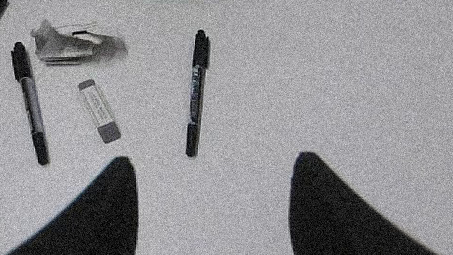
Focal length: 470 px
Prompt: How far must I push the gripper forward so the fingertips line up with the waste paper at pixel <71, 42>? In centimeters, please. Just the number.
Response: 32.7

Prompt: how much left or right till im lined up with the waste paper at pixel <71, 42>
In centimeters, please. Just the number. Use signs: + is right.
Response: -13.1

